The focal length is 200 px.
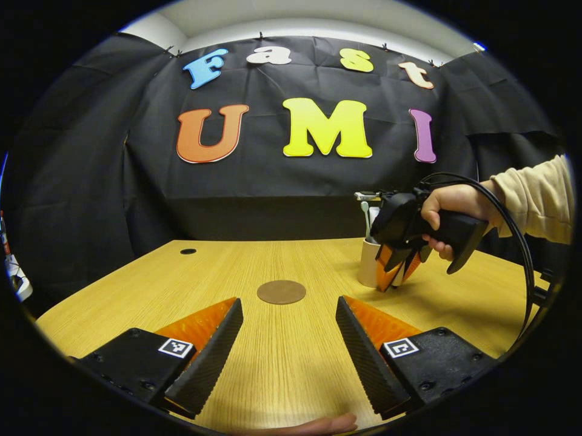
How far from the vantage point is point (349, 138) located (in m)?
0.669

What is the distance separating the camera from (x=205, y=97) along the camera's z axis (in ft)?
1.979

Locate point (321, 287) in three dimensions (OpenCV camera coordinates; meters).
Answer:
(0.059, 0.152, 0.345)

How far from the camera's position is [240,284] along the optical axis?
0.358 meters

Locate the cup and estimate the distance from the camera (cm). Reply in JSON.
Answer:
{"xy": [368, 266], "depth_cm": 32.9}

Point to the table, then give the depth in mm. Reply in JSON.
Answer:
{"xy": [210, 272], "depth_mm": 403}

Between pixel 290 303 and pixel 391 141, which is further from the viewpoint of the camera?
pixel 391 141

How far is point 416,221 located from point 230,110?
2.447 ft

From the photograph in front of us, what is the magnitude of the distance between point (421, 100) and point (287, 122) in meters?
0.741

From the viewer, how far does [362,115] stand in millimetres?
663

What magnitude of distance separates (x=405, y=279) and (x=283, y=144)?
60.9 cm

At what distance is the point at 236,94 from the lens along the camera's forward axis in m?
0.621

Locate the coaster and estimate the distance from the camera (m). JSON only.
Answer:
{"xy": [281, 292], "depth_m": 0.330}

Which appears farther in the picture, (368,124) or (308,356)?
(368,124)

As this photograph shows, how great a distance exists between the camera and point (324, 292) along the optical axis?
329mm

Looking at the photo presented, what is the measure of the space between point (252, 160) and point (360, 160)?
40.2 cm

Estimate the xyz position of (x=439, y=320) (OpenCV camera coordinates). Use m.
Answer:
(0.231, 0.177, 0.192)

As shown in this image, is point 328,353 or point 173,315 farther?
point 173,315

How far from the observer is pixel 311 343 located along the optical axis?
19.4 centimetres

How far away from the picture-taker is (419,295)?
0.906 feet
